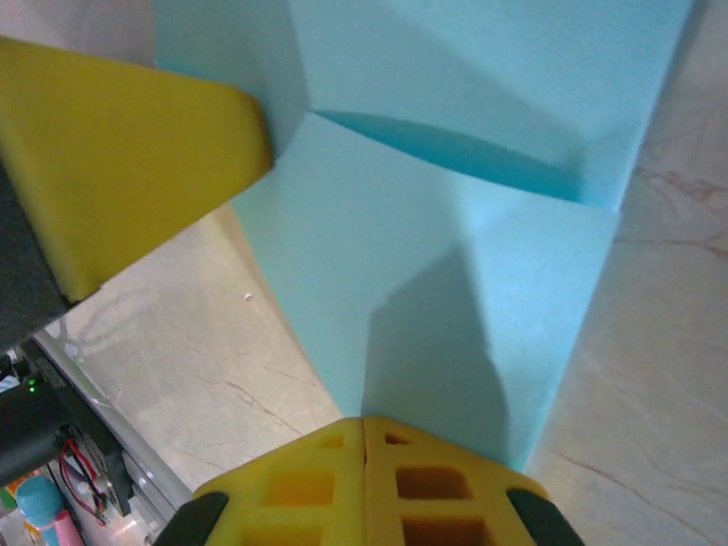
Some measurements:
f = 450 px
<question>Please report the distance between the lens and the spot at x=375, y=398. Reply in plain English.</question>
<answer>The spot at x=375, y=398 has a depth from the camera of 0.085 meters.</answer>
<question>Tell me the distance between the camera and the spot at x=486, y=485. Reply in plain English.</question>
<answer>The camera is separated from the spot at x=486, y=485 by 0.064 meters.</answer>
<question>distance from camera to the spot at x=48, y=381? Reply in plain English.</question>
<answer>The z-distance from the camera to the spot at x=48, y=381 is 0.326 meters.</answer>
<question>What depth does the camera see the spot at x=200, y=306 at? Reply in plain English.</question>
<answer>Seen from the camera, the spot at x=200, y=306 lies at a depth of 0.128 meters.</answer>
<question>Work out how far the spot at x=51, y=139 is from the camera's viewpoint. Reply in plain English.</question>
<answer>The spot at x=51, y=139 is at a depth of 0.056 meters.</answer>
<question>In the actual world, the spot at x=387, y=278 is how far from the spot at x=51, y=139? Reply in plain English.</question>
<answer>As the crow flies, the spot at x=387, y=278 to the spot at x=51, y=139 is 0.050 meters.</answer>
<question>How far is the spot at x=387, y=278 from where the picture was taken? Reply in plain English.</question>
<answer>Relative to the camera, the spot at x=387, y=278 sits at a depth of 0.073 meters.</answer>
<question>Estimate how far the spot at x=48, y=381 lies from the spot at x=375, y=398 in the physical scene. Reply in plain English.</question>
<answer>Between the spot at x=375, y=398 and the spot at x=48, y=381, the distance is 0.339 meters.</answer>
